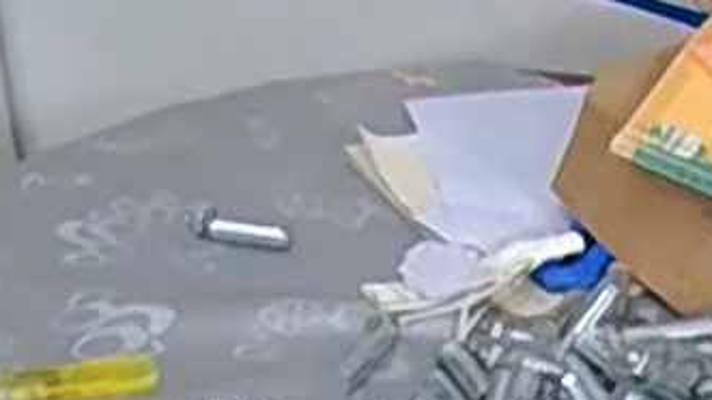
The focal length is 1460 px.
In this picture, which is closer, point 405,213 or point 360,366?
point 360,366

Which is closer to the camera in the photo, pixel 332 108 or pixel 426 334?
pixel 426 334

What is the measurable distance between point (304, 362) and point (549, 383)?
0.122 m

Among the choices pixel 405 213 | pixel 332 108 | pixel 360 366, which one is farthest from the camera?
pixel 332 108

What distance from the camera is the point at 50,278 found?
709mm

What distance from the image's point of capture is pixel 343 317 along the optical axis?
2.198 feet

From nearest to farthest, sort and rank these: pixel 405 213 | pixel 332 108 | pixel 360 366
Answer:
pixel 360 366 → pixel 405 213 → pixel 332 108

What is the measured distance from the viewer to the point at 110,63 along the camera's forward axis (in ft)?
4.671

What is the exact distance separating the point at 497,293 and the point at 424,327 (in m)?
0.040

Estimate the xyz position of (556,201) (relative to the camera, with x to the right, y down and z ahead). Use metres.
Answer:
(0.103, 0.001, 0.767)

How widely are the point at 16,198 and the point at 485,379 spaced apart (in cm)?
29.0

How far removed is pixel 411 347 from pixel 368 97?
0.261m

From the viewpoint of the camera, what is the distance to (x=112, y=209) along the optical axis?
0.763 meters

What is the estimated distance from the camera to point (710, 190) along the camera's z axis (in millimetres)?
656

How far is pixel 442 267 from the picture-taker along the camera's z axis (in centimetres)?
71.2

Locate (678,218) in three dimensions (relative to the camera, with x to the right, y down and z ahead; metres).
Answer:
(0.149, 0.009, 0.691)

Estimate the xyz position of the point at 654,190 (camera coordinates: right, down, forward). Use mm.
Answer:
(139, -4, 698)

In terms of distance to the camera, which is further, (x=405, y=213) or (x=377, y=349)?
(x=405, y=213)

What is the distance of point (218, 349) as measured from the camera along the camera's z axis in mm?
654

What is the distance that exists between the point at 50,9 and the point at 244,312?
80.1 cm

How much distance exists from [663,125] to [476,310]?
0.400 ft

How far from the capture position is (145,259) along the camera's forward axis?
0.736 metres

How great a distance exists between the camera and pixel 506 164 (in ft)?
2.615
